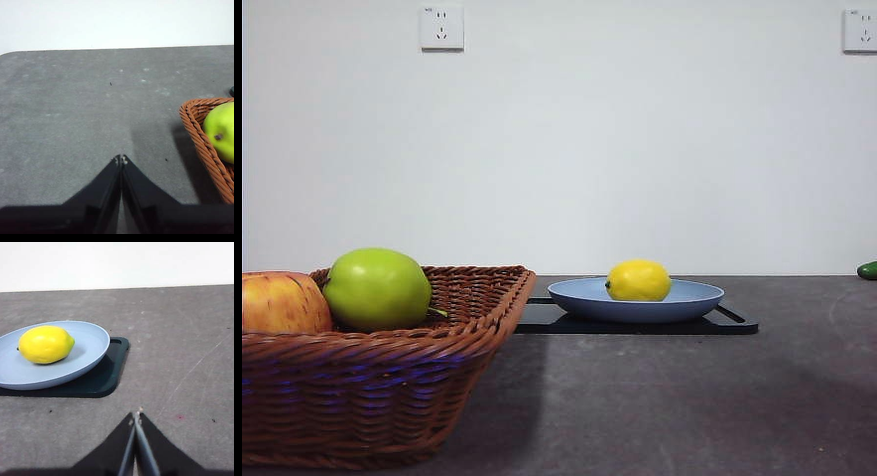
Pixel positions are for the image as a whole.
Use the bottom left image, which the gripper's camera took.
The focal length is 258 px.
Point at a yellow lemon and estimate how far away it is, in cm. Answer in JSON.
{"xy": [46, 343], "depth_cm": 37.2}
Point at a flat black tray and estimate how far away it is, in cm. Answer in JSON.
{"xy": [103, 379], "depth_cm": 36.8}
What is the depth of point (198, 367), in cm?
38.7
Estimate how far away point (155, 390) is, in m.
0.348
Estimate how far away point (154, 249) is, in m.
0.702
